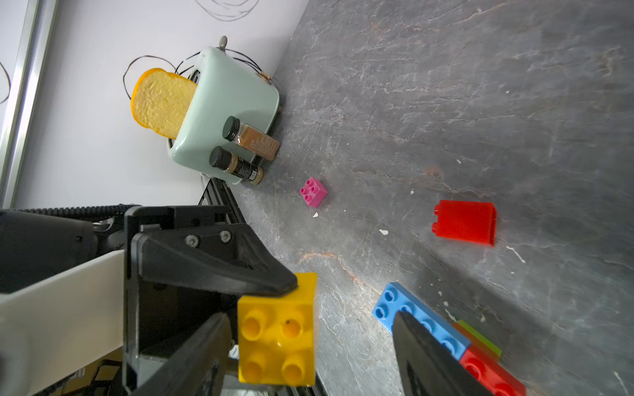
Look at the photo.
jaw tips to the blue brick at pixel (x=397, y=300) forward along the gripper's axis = 6.6 centimetres
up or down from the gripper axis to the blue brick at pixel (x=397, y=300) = down
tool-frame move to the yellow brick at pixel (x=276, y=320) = left: 1.5 centimetres / up: 0.4 centimetres / back: 0.2 centimetres
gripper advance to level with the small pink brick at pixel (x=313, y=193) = 24.2 centimetres
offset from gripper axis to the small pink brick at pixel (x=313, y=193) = right: 0.2 centimetres / down: 5.8 centimetres
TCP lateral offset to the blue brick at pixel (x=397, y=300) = right: 7.1 centimetres
